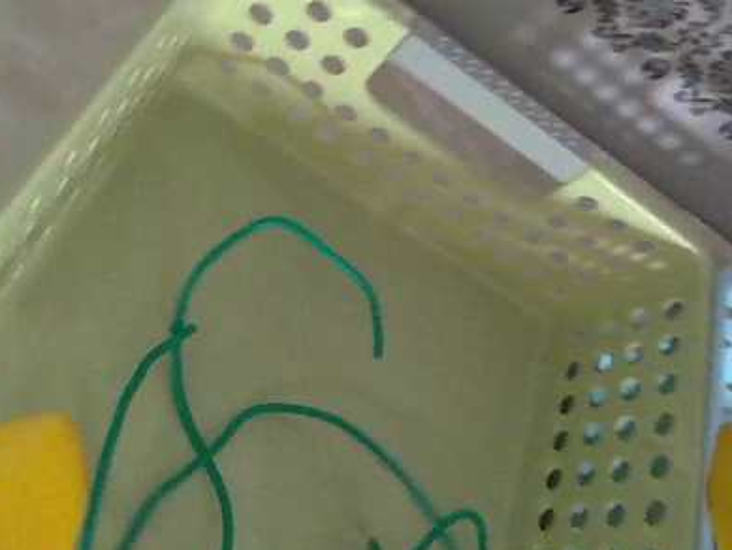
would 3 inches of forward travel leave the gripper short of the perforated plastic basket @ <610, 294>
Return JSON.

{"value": true}

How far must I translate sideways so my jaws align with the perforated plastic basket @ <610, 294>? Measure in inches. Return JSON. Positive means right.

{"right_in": 3.4}

